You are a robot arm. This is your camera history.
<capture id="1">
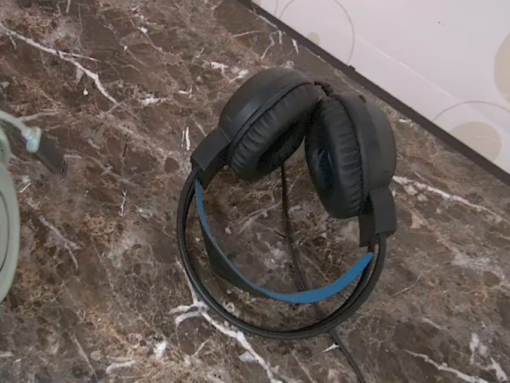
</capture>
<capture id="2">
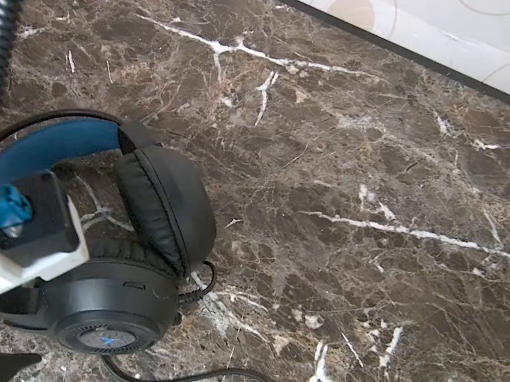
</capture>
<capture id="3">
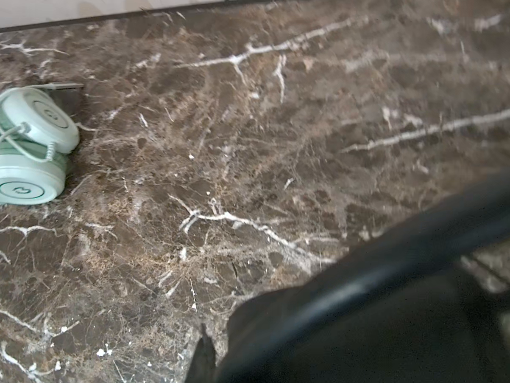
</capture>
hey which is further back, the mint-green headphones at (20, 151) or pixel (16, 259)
Pixel (16, 259)
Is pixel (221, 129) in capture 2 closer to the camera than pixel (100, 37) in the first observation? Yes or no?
Yes
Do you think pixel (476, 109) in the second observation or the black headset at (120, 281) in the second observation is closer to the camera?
The black headset at (120, 281) in the second observation
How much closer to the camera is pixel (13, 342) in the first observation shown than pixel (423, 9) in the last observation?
0.080m
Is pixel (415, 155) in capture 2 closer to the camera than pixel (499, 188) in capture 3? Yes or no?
No
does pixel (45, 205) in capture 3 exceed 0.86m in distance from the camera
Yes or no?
No
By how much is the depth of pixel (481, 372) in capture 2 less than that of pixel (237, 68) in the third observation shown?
0.055m
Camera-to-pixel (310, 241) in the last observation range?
0.323m
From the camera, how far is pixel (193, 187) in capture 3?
0.368m
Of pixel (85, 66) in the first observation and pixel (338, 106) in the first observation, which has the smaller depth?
Pixel (338, 106) in the first observation
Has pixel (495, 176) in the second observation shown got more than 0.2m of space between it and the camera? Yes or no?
Yes
